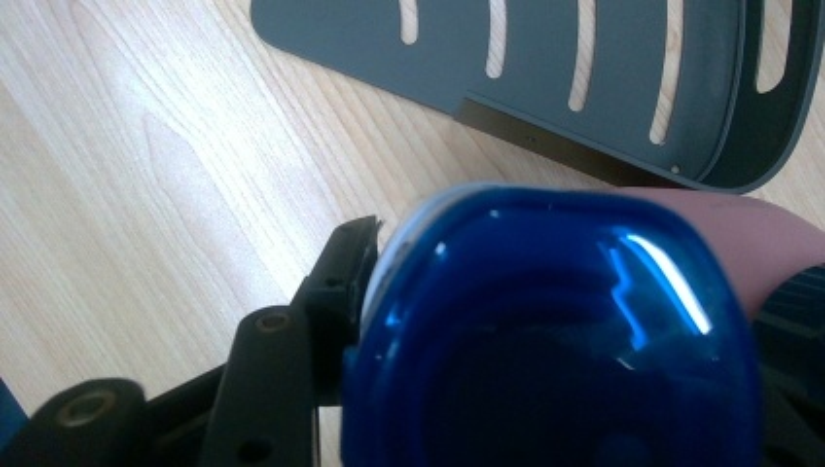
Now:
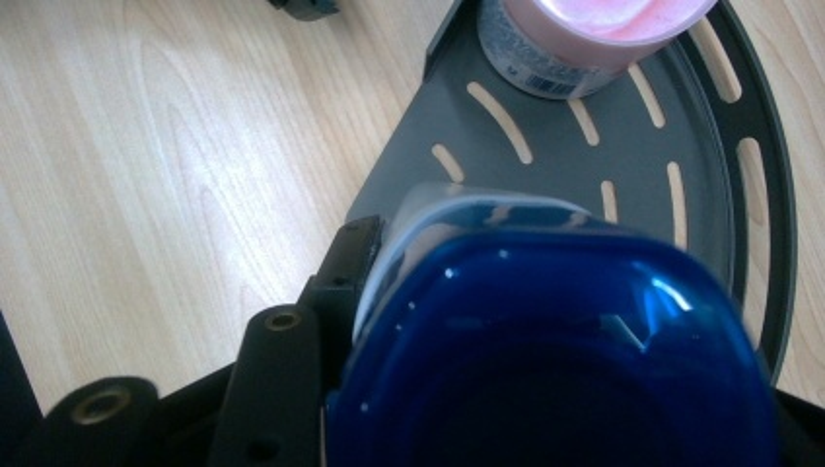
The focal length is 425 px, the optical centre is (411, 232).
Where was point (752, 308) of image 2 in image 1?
[772, 42]
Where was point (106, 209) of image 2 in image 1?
out of view
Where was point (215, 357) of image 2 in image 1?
[127, 203]
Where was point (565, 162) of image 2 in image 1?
out of view
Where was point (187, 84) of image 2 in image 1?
out of view
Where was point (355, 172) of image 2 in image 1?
out of view
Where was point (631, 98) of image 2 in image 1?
out of view
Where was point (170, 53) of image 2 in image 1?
out of view
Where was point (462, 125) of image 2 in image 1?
out of view
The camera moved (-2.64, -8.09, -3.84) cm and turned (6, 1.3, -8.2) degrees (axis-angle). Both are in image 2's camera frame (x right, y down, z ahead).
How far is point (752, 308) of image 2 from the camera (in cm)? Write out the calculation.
Same point in image 1: (772, 42)
Lens distortion: small
Corrected for the turn = (772, 42) rotated by (-6, -1.3, 8.2) degrees = (763, 145)
Shift in y = 145 - 308 = -163 px
Pixels from centre = 145 - 232 = -87 px
Depth = (focal length * move down - pixels from centre * move ahead) / shift = (425 * (-8.09) - (-87) * (-3.84)) / (-163) = (-3438.25 - 334.08) / (-163) = -3772.33 / (-163) = 23.1 cm
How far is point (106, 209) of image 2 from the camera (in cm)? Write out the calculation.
Same point in image 1: out of view, so can't triangulate
Depth by eye ~ 23.2 cm
